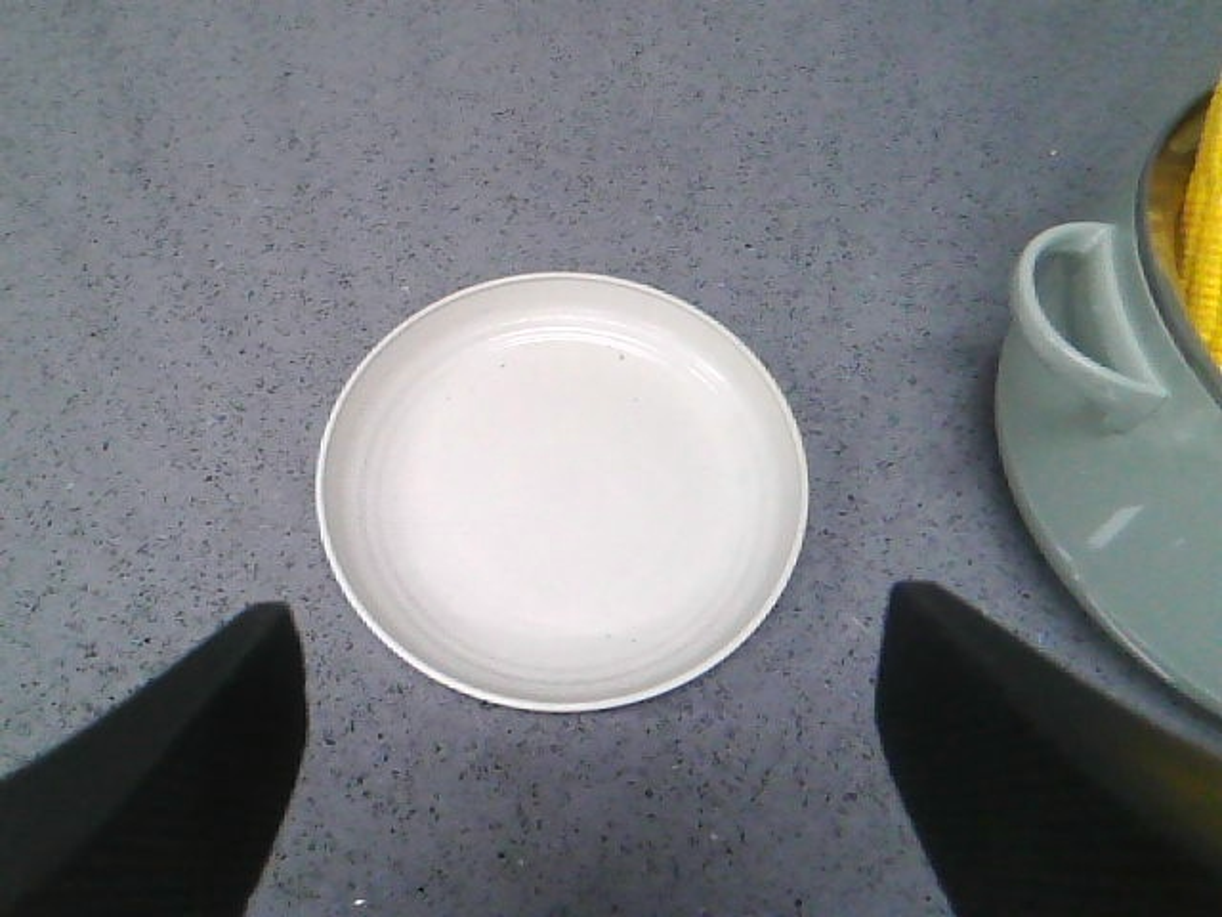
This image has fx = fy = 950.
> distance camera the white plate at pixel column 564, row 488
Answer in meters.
Roughly 0.397 m.
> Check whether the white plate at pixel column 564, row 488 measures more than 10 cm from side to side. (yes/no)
Yes.
